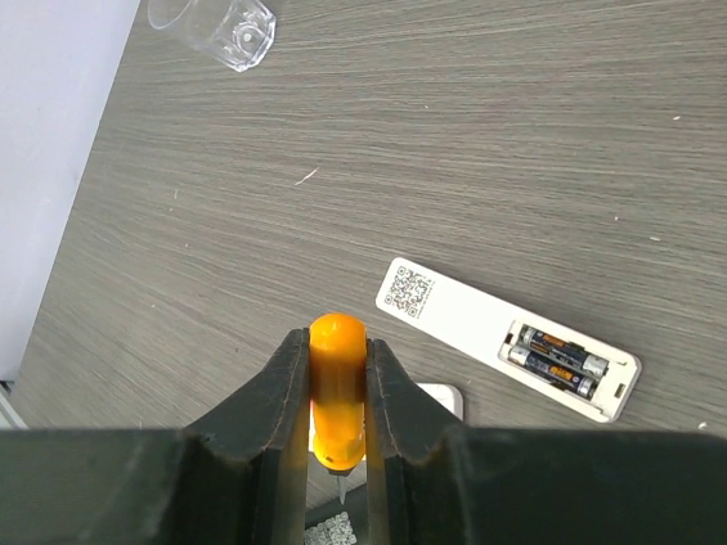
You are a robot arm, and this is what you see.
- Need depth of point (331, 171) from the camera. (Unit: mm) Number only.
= 397
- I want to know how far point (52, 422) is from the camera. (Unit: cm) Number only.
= 57.9
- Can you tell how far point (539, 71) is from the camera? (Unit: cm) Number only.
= 31.2
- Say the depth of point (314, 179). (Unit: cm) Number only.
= 40.6
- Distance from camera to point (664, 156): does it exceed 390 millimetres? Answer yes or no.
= No
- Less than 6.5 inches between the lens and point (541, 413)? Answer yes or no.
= No
